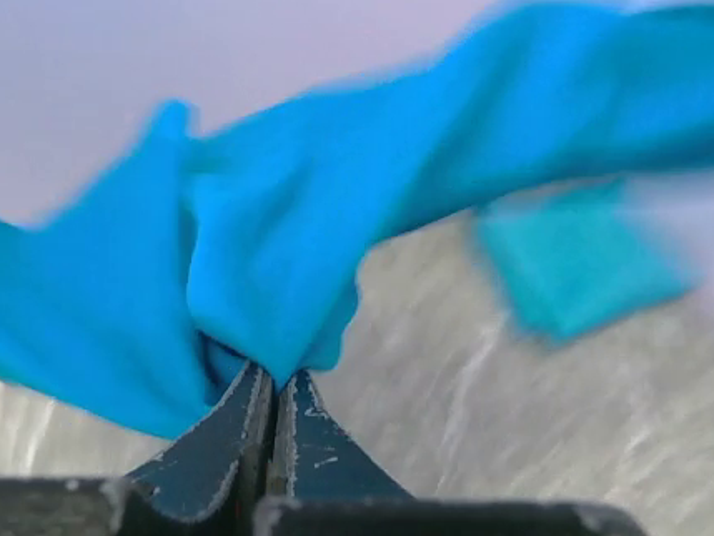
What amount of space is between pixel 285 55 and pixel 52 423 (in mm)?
399

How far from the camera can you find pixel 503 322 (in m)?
0.763

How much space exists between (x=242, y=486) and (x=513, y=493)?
2.006 feet

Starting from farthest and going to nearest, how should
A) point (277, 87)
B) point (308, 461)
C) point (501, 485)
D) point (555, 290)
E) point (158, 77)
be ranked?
point (555, 290), point (501, 485), point (277, 87), point (158, 77), point (308, 461)

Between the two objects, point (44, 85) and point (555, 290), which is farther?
point (555, 290)

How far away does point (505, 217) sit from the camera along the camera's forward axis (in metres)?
0.830

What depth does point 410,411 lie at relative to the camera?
0.667 meters

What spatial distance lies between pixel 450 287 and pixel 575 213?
21.2 centimetres

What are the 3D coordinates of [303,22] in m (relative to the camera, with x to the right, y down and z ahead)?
(-0.045, -0.204, 0.548)

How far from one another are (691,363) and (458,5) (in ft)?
1.589

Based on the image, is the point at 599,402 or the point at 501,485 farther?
the point at 599,402

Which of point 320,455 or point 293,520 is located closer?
point 293,520

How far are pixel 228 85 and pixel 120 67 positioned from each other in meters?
0.099

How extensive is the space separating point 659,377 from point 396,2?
0.501 metres

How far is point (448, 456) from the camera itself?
0.645 m

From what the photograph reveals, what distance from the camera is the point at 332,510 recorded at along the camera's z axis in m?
0.033

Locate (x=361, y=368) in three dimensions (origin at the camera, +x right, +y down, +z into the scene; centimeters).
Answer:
(0.5, 10.7, 68.9)

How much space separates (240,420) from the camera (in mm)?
101

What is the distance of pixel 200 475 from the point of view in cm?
7.9

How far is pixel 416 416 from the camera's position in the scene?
0.666 m

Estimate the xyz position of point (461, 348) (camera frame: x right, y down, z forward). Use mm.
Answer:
(115, 90, 729)

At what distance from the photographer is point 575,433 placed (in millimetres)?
689

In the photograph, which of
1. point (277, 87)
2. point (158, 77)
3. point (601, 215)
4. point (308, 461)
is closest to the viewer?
point (308, 461)
